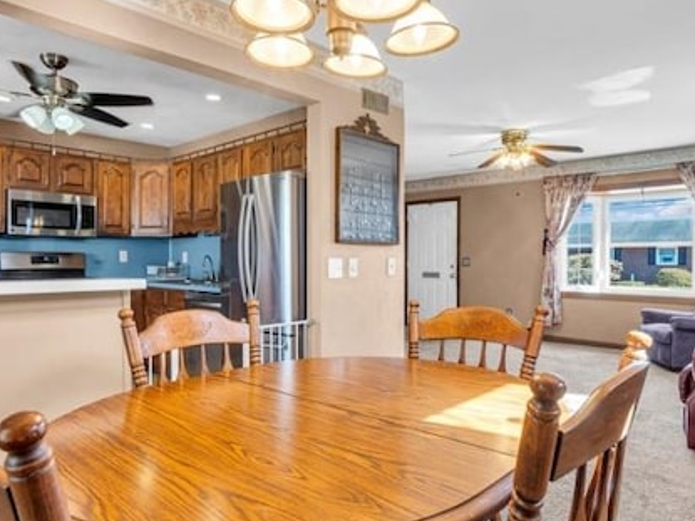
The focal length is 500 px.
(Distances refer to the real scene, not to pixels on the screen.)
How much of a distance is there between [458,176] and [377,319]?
16.0 feet

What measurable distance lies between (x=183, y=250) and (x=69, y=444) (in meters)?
4.67

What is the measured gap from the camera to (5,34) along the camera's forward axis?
8.73 ft

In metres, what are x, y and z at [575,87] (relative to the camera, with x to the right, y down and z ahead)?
(1.72, -1.31, 3.86)

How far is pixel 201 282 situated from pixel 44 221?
5.00 feet

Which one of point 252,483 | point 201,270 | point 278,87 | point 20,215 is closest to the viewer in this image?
point 252,483

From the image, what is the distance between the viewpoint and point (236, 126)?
446 cm

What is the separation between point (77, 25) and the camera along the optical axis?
1934mm

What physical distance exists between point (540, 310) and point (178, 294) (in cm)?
346

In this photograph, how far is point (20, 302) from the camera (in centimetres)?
185

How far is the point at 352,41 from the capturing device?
1.53 meters

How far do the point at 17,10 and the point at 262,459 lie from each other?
6.17ft

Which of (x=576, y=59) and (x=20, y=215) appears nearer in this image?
(x=576, y=59)

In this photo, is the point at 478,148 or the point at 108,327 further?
the point at 478,148

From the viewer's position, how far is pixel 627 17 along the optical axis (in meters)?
2.74

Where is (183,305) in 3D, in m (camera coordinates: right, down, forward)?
(-1.46, 0.40, 4.31)

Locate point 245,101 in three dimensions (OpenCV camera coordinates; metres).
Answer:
(-0.79, -1.21, 3.75)

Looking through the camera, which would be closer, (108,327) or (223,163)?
(108,327)

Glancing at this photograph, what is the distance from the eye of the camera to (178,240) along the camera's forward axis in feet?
18.0

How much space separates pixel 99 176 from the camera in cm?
474

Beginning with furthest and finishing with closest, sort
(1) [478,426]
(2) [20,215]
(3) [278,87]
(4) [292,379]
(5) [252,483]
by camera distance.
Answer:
(2) [20,215] > (3) [278,87] > (4) [292,379] > (1) [478,426] > (5) [252,483]

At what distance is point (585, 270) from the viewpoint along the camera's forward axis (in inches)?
264

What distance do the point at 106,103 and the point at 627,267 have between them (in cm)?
615
